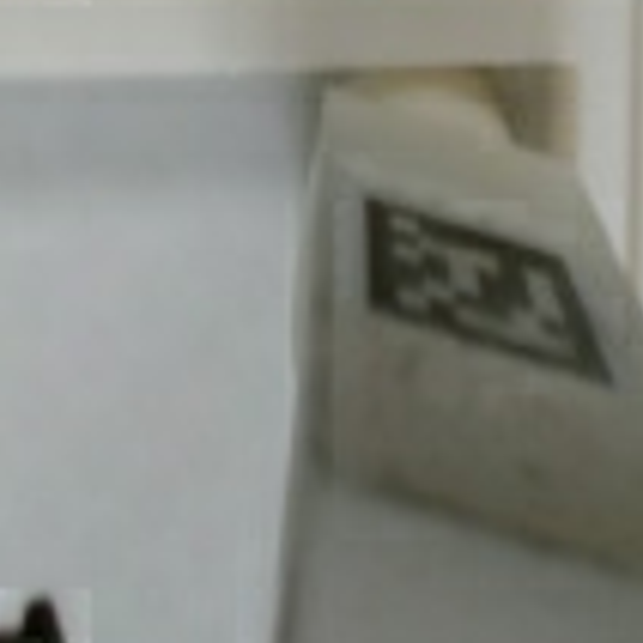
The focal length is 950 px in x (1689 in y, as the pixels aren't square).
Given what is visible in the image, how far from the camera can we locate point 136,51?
117 millimetres

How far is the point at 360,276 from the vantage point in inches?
3.03

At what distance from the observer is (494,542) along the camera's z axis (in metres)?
0.057

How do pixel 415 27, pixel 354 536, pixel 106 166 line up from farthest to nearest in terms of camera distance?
pixel 106 166, pixel 415 27, pixel 354 536

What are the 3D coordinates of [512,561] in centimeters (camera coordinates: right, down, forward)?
(1.1, 0.8, 5.7)

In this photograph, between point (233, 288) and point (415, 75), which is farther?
point (233, 288)

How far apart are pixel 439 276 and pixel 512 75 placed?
43mm

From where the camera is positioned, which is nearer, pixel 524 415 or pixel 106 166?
pixel 524 415

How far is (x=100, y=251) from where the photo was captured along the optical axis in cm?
14.7

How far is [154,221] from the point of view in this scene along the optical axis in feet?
0.477

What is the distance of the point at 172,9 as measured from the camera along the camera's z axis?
115 mm

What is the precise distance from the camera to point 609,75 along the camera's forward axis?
0.376 ft

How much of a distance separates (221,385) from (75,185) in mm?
27

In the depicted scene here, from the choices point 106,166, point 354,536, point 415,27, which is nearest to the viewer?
point 354,536

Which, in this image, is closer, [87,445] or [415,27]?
[415,27]

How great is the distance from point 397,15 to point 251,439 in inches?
2.04

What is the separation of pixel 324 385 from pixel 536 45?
6.0cm

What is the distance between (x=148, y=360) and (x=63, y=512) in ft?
0.065

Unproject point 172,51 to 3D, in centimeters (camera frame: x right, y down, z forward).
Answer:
(-1.8, -1.8, 11.6)

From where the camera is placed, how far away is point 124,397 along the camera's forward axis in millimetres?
151

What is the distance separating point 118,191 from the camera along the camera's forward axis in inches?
5.70

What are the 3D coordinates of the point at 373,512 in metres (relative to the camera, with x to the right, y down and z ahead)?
(0.003, 0.006, 0.056)
